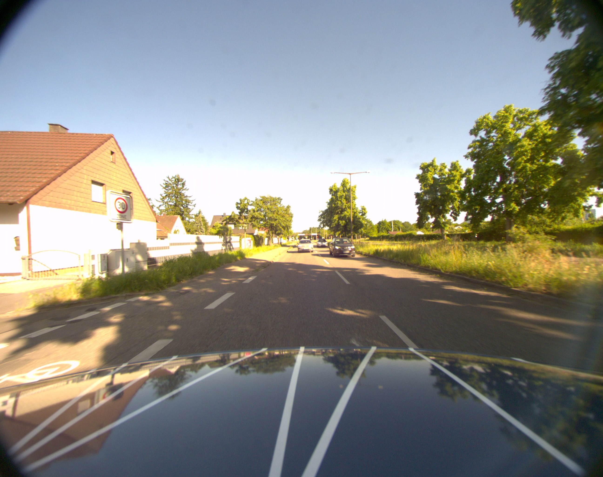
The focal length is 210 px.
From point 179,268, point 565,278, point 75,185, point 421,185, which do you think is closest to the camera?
point 565,278

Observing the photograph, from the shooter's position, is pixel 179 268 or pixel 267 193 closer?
pixel 179 268

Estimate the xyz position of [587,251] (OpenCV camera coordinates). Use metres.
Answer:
(18.36, 0.69, 13.62)

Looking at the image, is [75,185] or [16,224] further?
[75,185]

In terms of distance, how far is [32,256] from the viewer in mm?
8533

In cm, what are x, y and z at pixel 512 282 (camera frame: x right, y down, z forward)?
(587, 116, 593)

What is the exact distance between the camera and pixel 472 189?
27643 mm

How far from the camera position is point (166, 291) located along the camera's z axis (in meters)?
7.40

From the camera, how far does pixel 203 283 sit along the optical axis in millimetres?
8600

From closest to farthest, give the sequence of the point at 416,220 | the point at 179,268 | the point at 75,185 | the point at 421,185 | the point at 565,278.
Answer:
1. the point at 565,278
2. the point at 179,268
3. the point at 75,185
4. the point at 421,185
5. the point at 416,220

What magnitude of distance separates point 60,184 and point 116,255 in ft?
14.1

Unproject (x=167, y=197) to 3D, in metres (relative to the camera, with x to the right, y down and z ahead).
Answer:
(-41.80, -13.50, 65.52)

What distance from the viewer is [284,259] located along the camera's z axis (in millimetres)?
17835

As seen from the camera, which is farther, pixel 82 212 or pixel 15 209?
pixel 82 212

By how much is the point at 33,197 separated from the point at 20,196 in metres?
0.36

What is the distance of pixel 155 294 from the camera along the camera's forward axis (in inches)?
270

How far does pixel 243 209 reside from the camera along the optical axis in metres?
20.3

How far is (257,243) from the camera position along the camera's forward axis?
1523 inches

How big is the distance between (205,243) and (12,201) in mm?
10796

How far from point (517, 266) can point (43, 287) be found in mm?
15812

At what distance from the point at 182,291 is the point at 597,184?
1065cm

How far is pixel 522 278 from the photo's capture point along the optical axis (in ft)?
19.3

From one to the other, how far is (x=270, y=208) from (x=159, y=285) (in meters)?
27.3
